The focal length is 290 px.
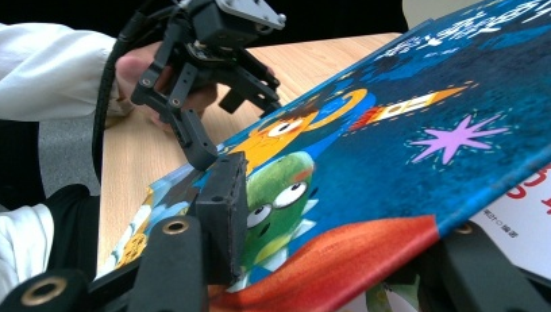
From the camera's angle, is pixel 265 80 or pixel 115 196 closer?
pixel 115 196

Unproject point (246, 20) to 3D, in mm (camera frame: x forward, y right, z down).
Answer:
(231, -23, -107)

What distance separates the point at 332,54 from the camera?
53.5 cm

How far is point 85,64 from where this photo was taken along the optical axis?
11.50 inches

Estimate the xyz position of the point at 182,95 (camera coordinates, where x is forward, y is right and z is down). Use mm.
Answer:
(215, -68, -45)

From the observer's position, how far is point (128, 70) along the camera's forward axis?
0.256 m

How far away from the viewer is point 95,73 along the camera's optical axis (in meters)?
0.299

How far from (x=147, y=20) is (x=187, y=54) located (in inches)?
1.74

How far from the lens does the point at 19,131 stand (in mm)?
392

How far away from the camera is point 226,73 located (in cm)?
25.7

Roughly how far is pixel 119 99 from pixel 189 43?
13.2 centimetres

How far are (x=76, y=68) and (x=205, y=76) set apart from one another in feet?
0.491

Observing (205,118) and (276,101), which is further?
(205,118)

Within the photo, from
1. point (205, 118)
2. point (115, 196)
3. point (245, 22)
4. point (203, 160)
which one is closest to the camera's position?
point (203, 160)

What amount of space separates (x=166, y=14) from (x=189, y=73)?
54 millimetres

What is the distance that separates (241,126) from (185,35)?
0.132 meters

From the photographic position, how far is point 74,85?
30.1 centimetres

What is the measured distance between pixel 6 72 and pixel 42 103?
0.126ft

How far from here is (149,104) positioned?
206 millimetres

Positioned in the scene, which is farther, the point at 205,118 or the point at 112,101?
the point at 205,118

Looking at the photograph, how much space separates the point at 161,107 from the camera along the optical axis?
20.7cm

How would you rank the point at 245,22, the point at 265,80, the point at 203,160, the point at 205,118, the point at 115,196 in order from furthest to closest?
the point at 205,118 > the point at 265,80 > the point at 115,196 > the point at 245,22 > the point at 203,160

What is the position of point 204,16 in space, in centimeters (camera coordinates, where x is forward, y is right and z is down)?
(21.9, -5.3, -10.4)
